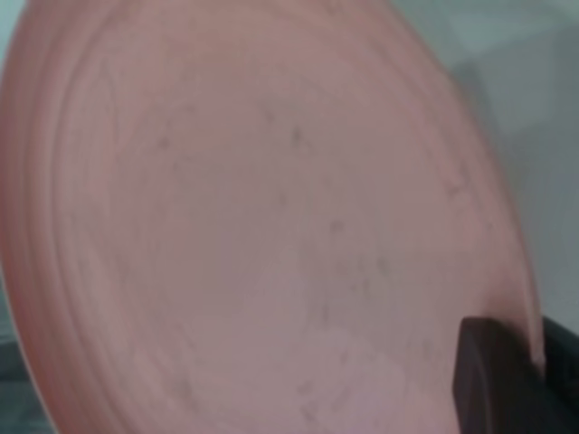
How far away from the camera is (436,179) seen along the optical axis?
13.0 cm

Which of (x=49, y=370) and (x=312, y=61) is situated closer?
(x=312, y=61)

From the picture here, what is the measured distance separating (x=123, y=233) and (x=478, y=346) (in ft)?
0.471

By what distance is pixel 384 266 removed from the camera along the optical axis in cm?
14.4

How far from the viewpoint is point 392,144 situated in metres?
0.135

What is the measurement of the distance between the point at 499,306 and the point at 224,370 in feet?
0.333

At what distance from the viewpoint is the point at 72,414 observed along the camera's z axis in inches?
8.65

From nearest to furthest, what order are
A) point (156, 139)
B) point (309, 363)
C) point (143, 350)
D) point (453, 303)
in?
point (453, 303), point (309, 363), point (156, 139), point (143, 350)

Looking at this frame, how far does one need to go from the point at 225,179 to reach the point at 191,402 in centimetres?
8.7

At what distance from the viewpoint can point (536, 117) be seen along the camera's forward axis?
0.601 ft

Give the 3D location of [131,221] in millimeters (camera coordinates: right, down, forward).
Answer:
(-57, 0, 206)

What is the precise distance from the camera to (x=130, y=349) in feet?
0.716

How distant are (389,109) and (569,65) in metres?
0.079

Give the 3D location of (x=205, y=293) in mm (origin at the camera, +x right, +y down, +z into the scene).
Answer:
(-27, 25, 190)

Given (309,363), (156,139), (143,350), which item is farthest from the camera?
(143,350)

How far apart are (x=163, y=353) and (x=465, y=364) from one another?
13.1 cm

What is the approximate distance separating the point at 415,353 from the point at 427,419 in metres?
0.017

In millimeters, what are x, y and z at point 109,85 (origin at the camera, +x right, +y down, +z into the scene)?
(-61, -48, 194)

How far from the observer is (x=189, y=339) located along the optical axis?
199 millimetres

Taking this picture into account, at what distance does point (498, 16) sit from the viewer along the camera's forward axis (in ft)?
0.621

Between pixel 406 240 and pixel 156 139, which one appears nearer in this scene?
pixel 406 240

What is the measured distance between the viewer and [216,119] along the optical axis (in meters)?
0.171

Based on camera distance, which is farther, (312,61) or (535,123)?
(535,123)
